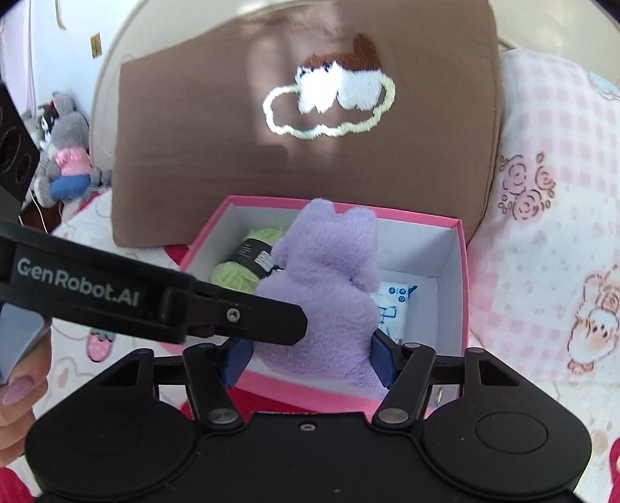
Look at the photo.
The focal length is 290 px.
(1) How far is the box at (463, 279) away from the pink checked pillow at (550, 232)?
[A] 33 millimeters [B] 64 millimeters [C] 125 millimeters
Solution: C
(2) Which is further into the scene, the brown cushion at (233, 136) or the spot at pixel (296, 94)?
[A] the brown cushion at (233, 136) [B] the spot at pixel (296, 94)
Solution: A
(3) dist the spot at pixel (472, 239) to the brown cushion at (233, 136)?
[A] 620 millimeters [B] 323 millimeters [C] 168 millimeters [D] 88 millimeters
Solution: B
(4) The pink checked pillow at (550, 232): more than 380 millimeters from the lens or not?
[A] No [B] Yes
Solution: A
(5) What depth does the camera see the box at (463, 279) at?
[A] 555 millimeters [B] 161 millimeters [C] 243 millimeters [D] 368 millimeters
Solution: C
(6) Depth of the spot at pixel (93, 199) from the viewer?
[A] 1356 millimeters [B] 625 millimeters
Solution: B
(7) The spot at pixel (488, 267) closer than 580 millimeters to the lens?
[A] No [B] Yes
Solution: B
